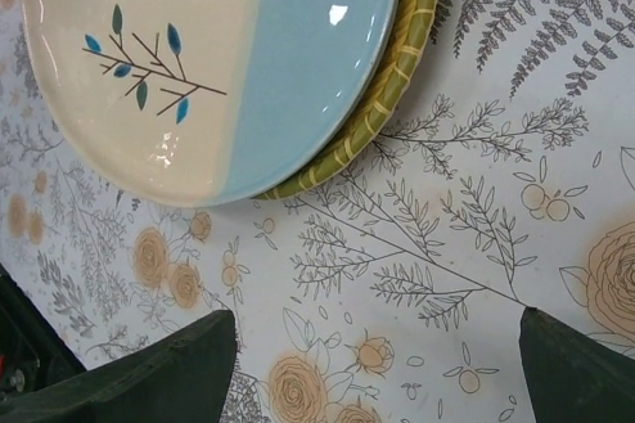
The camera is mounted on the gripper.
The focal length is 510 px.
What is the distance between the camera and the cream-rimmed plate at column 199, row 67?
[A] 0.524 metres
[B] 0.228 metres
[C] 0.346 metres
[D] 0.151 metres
B
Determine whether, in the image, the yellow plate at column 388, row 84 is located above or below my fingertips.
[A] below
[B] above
B
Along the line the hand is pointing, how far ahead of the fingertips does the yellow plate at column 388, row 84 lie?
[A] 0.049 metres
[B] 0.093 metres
B
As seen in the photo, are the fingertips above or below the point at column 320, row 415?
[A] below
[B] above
B
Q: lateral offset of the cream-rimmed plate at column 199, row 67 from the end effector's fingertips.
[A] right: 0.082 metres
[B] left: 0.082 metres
B
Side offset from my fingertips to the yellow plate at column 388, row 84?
right: 0.003 metres
